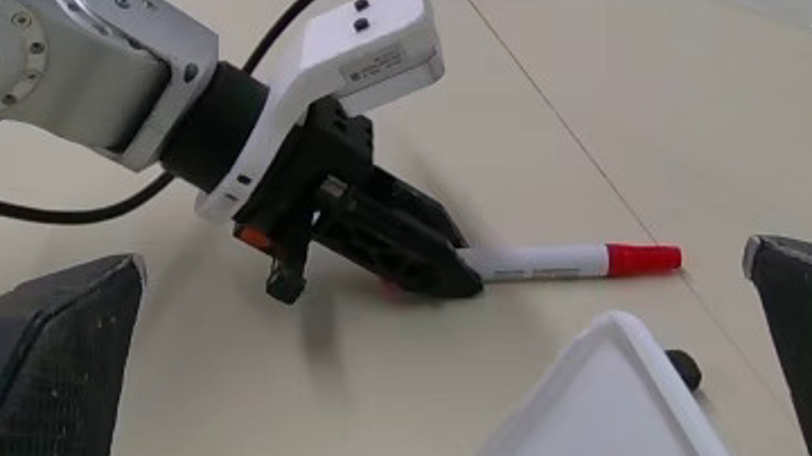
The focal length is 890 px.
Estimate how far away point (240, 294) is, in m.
0.378
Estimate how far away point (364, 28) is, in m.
0.308
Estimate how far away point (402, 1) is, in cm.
31.1
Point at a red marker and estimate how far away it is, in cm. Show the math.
Pixel: (587, 260)
Endpoints: (468, 264), (680, 259)
Size in the image = sqrt((680 - 468)^2 + (264 - 259)^2) = 212 px
Real size ≈ 9.2 cm
Distance = focal length * real size / size in the image = 890 * 9.2 / 212 = 38.6 cm
